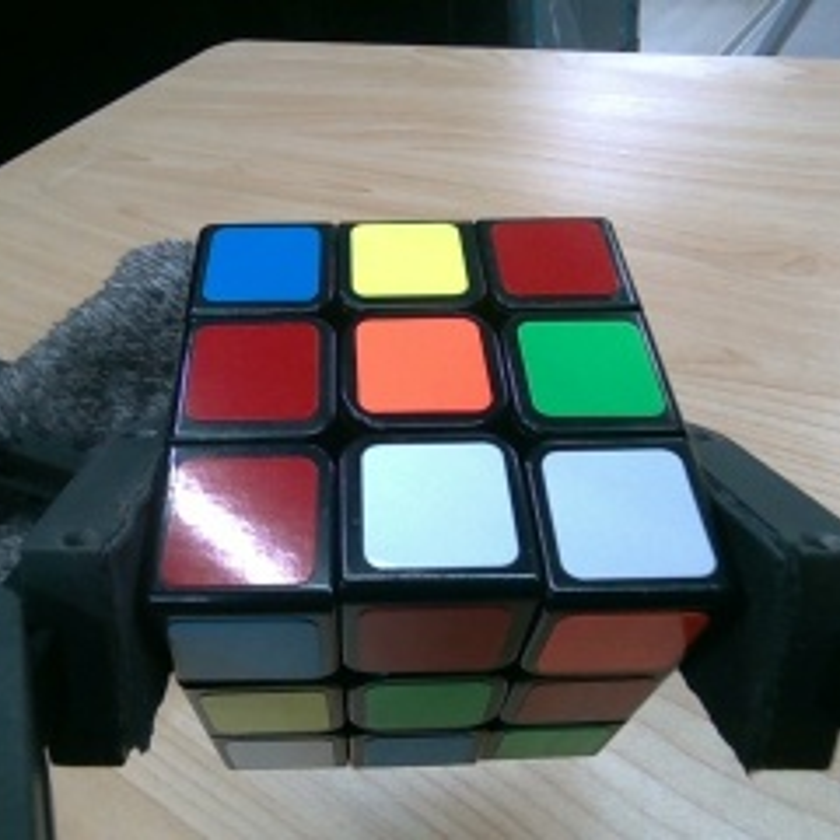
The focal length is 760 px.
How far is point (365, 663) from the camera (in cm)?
8.2
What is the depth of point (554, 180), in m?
0.362
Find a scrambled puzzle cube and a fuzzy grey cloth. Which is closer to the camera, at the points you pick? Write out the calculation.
Scrambled puzzle cube: pixel (435, 586), depth ≈ 7.4 cm
Fuzzy grey cloth: pixel (89, 383), depth ≈ 24.1 cm
Depths: 7.4 < 24.1
Closer to the camera: scrambled puzzle cube
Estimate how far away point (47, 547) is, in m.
0.067
